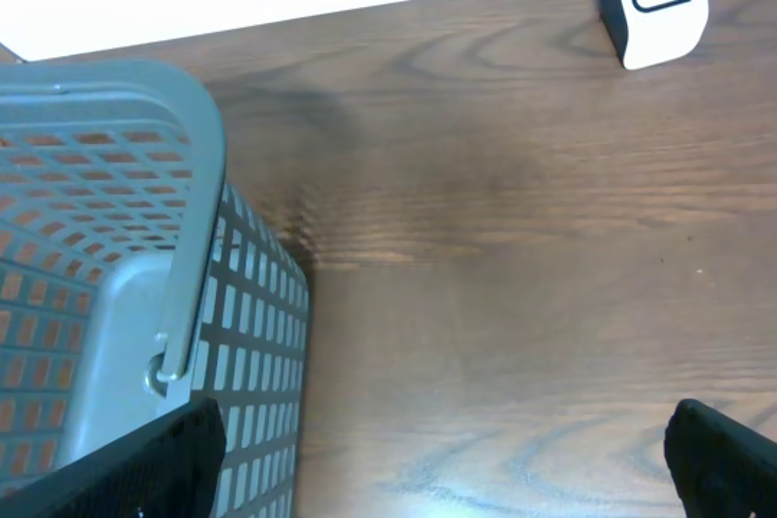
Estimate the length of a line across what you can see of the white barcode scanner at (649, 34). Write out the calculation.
Real size ≈ 9.6 cm
Endpoints: (610, 34), (701, 34)
Size in pixels = 701 − 610 = 91 px
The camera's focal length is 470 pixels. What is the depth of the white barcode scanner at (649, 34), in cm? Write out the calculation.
Distance from the camera = focal length × real size / size in pixels = 470 × 9.6 / 91 = 49.6 cm
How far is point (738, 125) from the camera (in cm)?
51.4
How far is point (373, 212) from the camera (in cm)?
52.5
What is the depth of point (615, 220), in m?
0.497
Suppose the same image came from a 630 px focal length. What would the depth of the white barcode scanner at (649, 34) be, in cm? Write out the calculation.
Distance from the camera = focal length × real size / size in pixels = 630 × 9.6 / 91 = 66.5 cm
